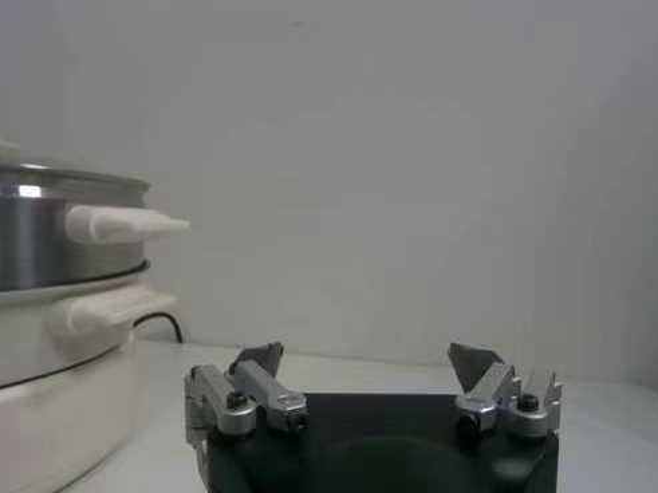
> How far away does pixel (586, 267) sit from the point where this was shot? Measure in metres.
0.573 m.
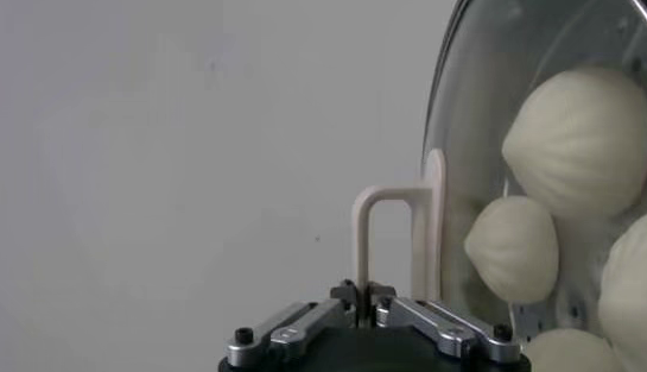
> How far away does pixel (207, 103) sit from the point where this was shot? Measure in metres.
0.524 m.
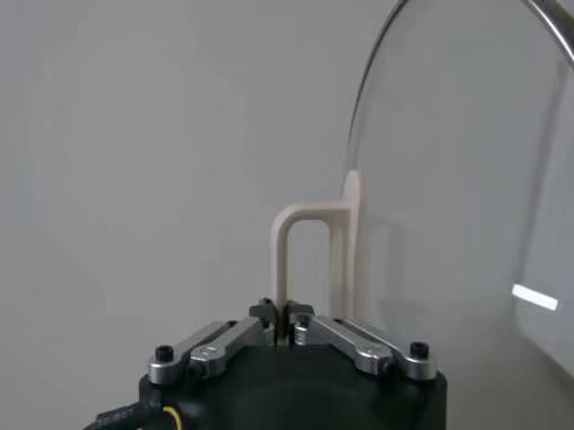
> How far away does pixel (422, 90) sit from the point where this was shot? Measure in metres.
0.502 m.
